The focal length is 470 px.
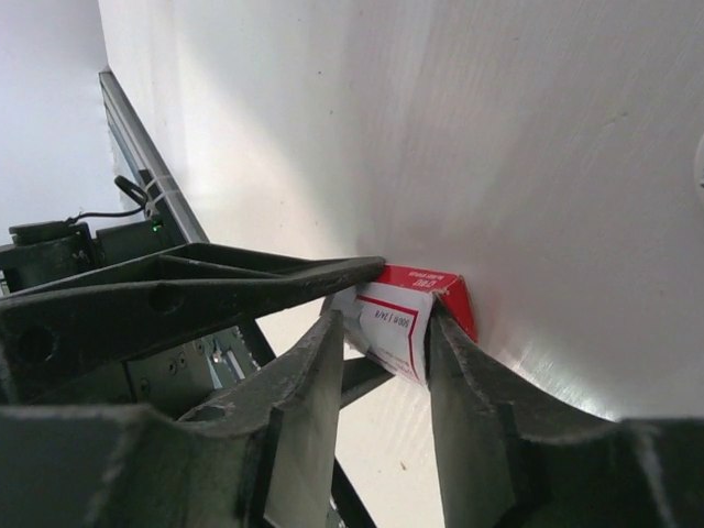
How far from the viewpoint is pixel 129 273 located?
0.503ft

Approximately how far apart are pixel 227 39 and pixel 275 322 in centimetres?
16.9

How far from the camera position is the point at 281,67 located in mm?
215

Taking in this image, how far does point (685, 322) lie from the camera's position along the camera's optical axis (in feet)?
0.300

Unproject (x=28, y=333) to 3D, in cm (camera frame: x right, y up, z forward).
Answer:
(-6.9, -1.5, 10.6)

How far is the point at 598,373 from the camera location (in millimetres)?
113

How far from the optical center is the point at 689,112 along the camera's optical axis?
0.082m

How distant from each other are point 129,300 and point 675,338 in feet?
0.423

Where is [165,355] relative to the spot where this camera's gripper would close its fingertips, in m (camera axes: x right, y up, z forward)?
(-0.076, -0.015, 0.024)

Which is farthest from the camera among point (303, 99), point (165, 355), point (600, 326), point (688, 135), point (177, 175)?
point (177, 175)

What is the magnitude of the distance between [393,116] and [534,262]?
6.9cm

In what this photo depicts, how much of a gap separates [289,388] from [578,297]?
73 mm

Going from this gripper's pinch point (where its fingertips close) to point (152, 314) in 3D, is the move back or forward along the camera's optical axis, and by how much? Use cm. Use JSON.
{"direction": "back", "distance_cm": 2.0}

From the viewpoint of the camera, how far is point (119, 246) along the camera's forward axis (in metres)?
0.462

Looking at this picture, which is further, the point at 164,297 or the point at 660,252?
the point at 164,297

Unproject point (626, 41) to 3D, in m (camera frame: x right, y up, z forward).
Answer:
(0.054, 0.044, 0.088)

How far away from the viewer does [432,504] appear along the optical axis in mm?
200

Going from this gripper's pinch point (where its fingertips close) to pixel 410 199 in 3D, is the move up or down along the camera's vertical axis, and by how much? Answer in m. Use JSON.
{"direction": "up", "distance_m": 0.039}

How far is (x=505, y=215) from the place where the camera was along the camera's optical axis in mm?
126

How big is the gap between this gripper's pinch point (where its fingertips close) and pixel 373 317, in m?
0.016

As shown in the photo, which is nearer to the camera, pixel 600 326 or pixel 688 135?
pixel 688 135

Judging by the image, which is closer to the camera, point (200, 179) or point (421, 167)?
point (421, 167)

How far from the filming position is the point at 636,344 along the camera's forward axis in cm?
10.2

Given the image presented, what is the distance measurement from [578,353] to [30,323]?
12.7 cm

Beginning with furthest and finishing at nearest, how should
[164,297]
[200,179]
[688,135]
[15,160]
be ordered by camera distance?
[15,160] → [200,179] → [164,297] → [688,135]

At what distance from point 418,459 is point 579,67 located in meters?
0.164

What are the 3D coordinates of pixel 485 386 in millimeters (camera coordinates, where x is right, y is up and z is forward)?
(24, -22, 84)
